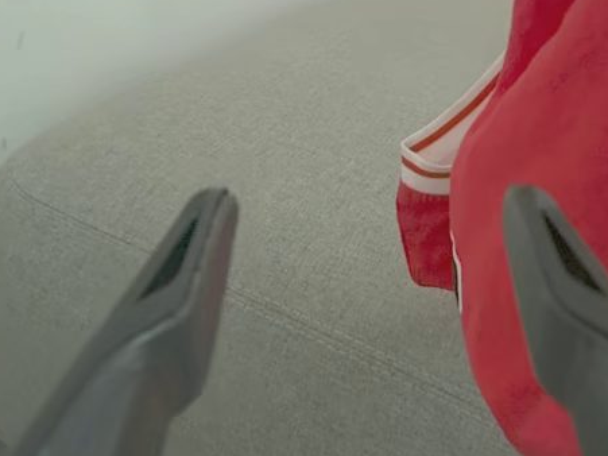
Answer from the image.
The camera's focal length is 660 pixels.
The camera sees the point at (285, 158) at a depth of 46.2 cm.
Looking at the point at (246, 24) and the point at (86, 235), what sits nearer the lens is the point at (86, 235).
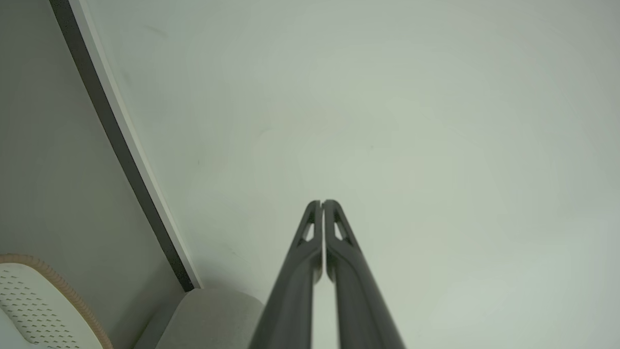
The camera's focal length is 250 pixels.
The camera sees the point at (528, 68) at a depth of 47.5 cm.
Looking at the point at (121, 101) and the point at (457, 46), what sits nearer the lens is the point at (457, 46).
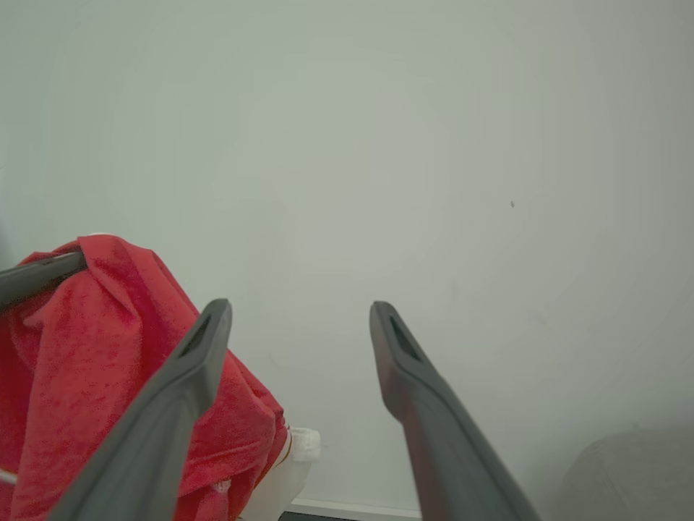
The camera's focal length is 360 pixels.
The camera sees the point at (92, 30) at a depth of 59.0 cm.
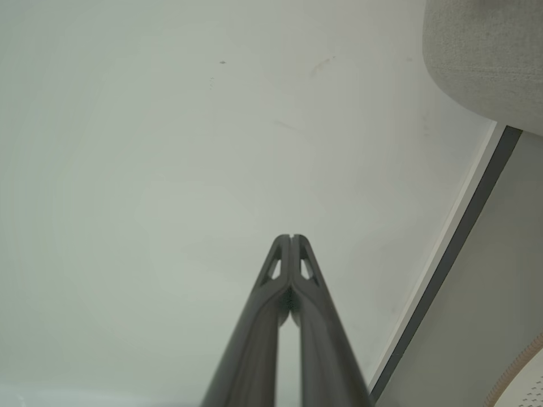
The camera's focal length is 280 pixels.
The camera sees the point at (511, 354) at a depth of 45.2 cm.
